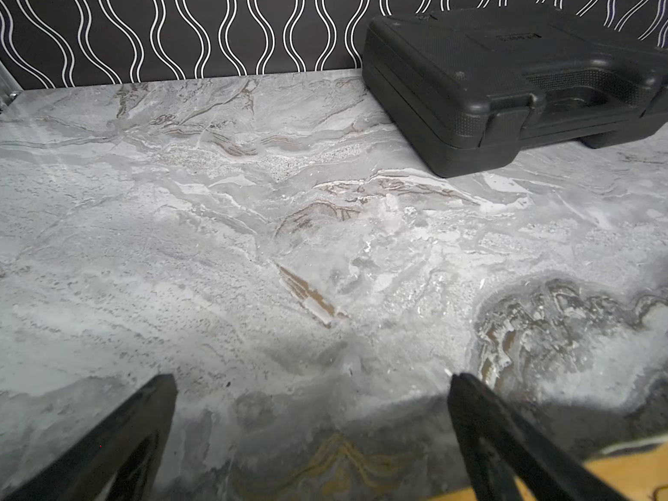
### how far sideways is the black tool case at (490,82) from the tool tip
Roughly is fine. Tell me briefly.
Roughly 13 cm to the right.

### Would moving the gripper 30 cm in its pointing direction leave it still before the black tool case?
nope

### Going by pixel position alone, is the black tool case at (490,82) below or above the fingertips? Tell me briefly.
The black tool case at (490,82) appears above the fingertips in the picture.

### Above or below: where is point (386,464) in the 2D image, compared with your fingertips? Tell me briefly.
Point (386,464) appears below the fingertips in the 2D image.

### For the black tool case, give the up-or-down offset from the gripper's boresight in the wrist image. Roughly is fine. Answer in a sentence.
Move 8 cm up.

